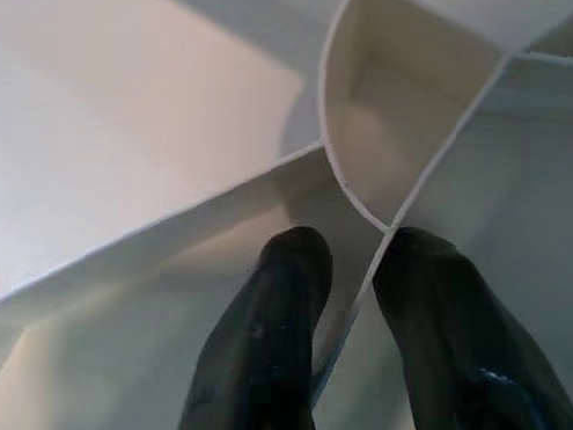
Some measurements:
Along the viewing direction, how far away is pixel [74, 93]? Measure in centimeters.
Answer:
It's about 14.2cm away.
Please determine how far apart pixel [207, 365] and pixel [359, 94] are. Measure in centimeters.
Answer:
Approximately 7.3cm.
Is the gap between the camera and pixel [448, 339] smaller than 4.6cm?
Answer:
No.
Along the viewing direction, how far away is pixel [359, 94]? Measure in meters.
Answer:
0.112m or so.
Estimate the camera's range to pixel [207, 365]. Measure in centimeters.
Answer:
About 6.8cm.
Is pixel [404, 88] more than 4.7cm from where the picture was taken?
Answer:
Yes.
